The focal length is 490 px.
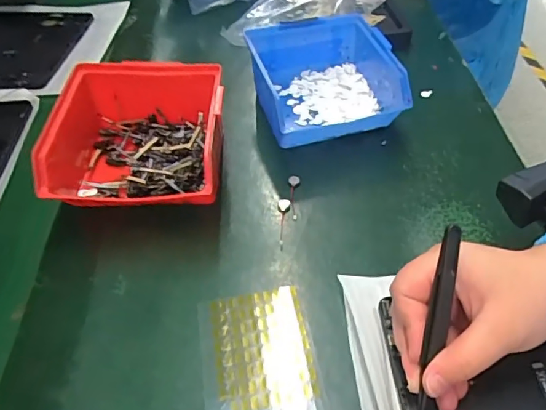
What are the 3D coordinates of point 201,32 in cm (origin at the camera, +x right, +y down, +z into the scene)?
(-8.6, -21.7, 63.1)

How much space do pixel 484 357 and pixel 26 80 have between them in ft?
1.706

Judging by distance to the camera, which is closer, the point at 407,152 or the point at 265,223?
the point at 265,223

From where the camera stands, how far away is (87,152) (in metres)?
0.450

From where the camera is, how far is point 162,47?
0.578 meters

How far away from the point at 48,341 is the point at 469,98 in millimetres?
417

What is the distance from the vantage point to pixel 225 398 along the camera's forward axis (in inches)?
11.90

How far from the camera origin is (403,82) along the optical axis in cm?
41.4

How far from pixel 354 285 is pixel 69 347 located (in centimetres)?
18.5

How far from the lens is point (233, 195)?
0.416m

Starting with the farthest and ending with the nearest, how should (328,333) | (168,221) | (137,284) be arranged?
(168,221), (137,284), (328,333)

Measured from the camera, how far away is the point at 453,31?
79.0cm

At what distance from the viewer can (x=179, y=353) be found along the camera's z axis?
12.75 inches

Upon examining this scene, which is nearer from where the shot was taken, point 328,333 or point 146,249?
point 328,333

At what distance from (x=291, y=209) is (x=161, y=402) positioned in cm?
16.6

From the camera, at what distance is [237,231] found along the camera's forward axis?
15.31 inches

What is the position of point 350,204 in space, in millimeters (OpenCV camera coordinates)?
(65, 0, 398)

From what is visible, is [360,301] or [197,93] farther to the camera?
[197,93]

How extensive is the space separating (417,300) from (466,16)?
2.104 ft

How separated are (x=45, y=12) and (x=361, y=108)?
0.430 metres

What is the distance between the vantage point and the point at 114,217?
1.326 feet

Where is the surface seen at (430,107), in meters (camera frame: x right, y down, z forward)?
(0.160, -0.098, 0.478)

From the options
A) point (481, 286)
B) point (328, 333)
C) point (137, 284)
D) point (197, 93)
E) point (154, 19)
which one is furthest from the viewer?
point (154, 19)
